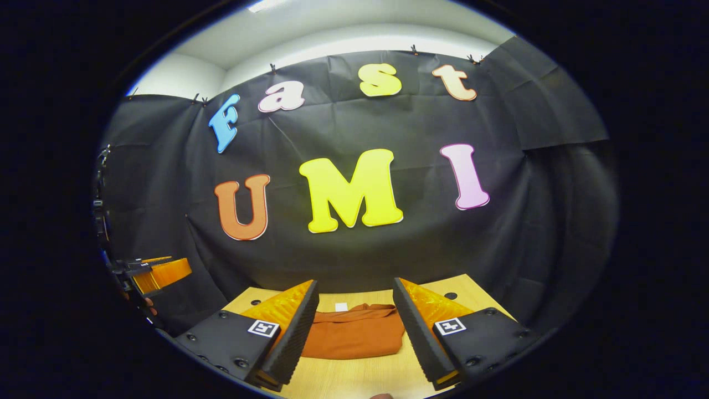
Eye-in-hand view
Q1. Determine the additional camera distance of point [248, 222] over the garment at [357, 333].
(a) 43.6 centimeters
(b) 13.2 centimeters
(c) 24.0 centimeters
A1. (c)

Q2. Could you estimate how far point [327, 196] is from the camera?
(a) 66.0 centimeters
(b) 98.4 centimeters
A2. (a)

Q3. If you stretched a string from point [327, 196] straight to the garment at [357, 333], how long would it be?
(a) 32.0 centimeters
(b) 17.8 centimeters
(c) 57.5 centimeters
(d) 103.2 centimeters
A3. (c)

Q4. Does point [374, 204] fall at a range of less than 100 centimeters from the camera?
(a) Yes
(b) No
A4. (a)

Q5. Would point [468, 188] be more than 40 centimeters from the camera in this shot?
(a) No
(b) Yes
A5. (b)

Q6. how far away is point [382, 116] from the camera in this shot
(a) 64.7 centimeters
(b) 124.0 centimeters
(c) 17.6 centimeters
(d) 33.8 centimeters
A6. (a)

